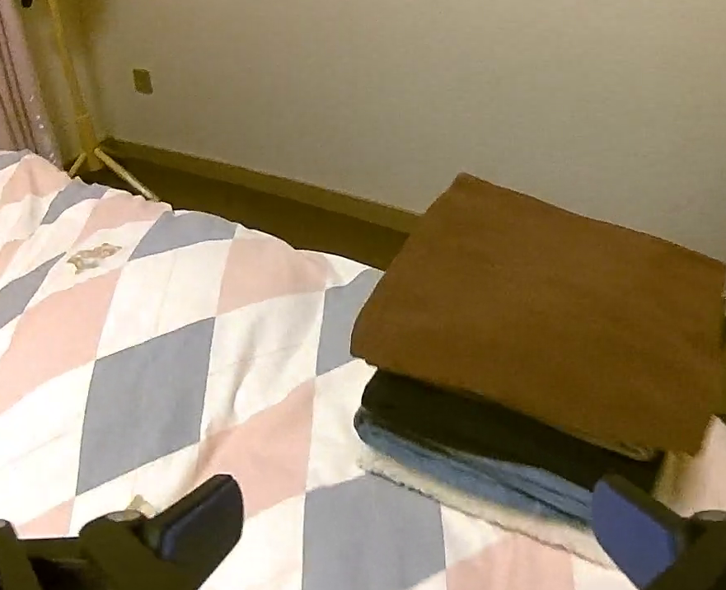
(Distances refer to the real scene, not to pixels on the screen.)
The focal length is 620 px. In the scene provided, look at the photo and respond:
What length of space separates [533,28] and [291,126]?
829 millimetres

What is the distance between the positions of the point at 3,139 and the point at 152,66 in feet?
1.871

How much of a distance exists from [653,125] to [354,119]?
0.821 metres

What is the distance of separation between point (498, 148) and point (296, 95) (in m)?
0.627

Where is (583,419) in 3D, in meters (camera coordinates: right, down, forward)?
(0.140, 0.079, 0.370)

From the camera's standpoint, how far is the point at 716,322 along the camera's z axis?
408mm

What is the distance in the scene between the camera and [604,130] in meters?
1.358

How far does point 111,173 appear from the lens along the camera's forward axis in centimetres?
216.3

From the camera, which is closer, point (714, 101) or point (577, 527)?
point (577, 527)

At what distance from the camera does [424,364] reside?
0.411 meters

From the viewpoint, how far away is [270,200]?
2031mm

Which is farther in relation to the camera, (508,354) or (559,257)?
(559,257)

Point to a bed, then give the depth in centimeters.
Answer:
[44,337], 62.0 centimeters

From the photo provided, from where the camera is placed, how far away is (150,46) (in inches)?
74.79

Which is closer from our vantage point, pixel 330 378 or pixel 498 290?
pixel 498 290

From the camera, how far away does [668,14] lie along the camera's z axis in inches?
43.28

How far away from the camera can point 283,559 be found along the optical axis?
0.475 m

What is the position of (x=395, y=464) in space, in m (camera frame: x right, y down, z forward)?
(0.027, 0.147, 0.522)
